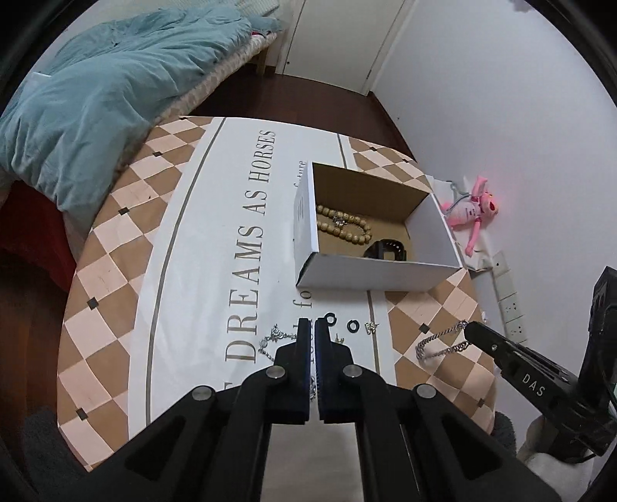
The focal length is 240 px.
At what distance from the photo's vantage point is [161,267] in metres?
0.21

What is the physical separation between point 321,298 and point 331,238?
0.259 feet

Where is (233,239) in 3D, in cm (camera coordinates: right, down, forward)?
(-8.4, -2.6, 25.2)

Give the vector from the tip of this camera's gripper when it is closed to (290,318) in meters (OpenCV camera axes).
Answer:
(-0.019, 0.019, 0.097)

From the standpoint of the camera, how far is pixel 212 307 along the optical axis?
0.691 feet

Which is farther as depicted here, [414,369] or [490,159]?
[490,159]

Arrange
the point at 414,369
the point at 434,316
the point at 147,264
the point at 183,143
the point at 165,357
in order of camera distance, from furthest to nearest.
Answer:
1. the point at 183,143
2. the point at 434,316
3. the point at 414,369
4. the point at 147,264
5. the point at 165,357

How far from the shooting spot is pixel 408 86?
49.95 inches

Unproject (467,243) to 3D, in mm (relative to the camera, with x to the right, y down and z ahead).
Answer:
(620, -77, 785)

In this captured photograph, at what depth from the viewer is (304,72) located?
5.587ft

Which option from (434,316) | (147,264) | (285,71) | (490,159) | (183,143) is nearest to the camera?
(147,264)

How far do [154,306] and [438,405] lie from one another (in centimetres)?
23.4

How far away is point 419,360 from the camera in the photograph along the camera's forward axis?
0.790 feet

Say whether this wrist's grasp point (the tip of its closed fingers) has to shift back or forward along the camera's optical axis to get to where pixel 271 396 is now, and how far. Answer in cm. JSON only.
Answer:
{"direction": "back", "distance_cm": 6.3}

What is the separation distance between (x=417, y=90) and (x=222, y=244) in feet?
5.53

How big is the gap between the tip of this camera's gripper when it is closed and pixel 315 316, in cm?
10.7

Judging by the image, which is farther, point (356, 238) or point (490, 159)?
point (490, 159)

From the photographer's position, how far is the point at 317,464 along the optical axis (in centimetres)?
16.0

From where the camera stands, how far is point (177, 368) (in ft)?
0.57

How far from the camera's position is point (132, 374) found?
15.4 cm

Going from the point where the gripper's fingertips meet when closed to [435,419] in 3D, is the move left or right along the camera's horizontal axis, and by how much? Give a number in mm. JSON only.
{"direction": "right", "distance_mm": 36}

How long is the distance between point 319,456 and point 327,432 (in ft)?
0.09

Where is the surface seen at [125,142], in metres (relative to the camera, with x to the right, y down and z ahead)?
(-0.277, -0.181, 0.240)

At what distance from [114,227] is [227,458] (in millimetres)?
291

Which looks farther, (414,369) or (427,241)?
(427,241)

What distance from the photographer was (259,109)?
122.7cm

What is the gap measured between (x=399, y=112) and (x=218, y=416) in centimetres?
193.6
